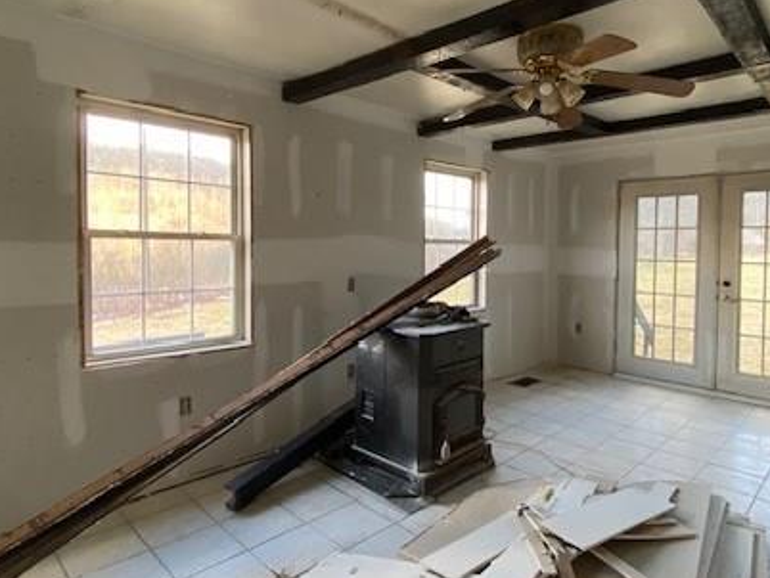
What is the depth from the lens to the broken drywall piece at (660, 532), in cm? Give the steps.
Edges: (615, 538), (696, 533)
Actual span across the line of sight ~ 35.5 cm
Span in pixels = sqrt((696 - 615)**2 + (538 - 533)**2) = 81 px
Focal length ~ 500 px
Distance = focal length * actual span / span in pixels = 500 * 35.5 / 81 = 219.1 cm
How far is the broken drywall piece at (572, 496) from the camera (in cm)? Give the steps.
Edges: (543, 505), (597, 485)
Actual span across the line of sight ~ 29.6 cm
Span in pixels = sqrt((597 - 543)**2 + (505 - 485)**2) = 58 px
Distance = focal length * actual span / span in pixels = 500 * 29.6 / 58 = 255.2 cm
